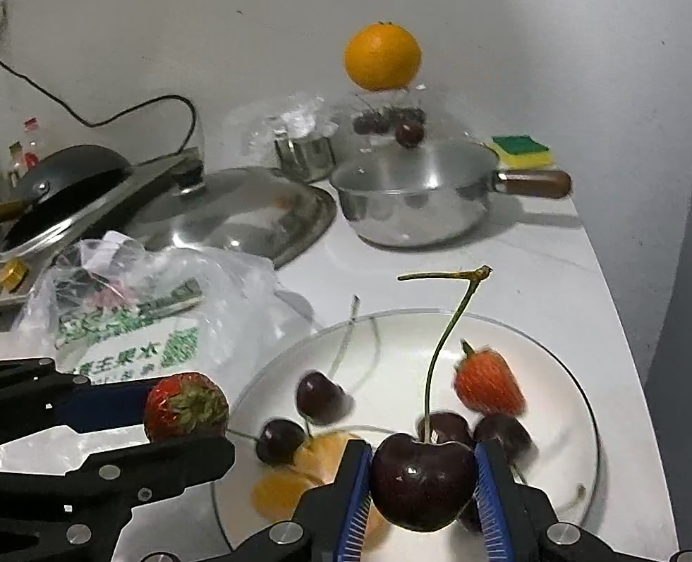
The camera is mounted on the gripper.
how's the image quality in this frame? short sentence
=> The picture is a bit soft and grainy, but the objects are still easy to make out.
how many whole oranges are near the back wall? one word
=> One
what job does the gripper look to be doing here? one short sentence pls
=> It seems to be picking up or placing fruit at a plate.
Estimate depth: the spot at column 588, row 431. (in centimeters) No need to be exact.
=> 16
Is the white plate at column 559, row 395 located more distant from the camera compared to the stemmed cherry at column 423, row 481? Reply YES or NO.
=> YES
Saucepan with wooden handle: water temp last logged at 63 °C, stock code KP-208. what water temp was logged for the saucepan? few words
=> 63 °C
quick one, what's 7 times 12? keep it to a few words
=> 84
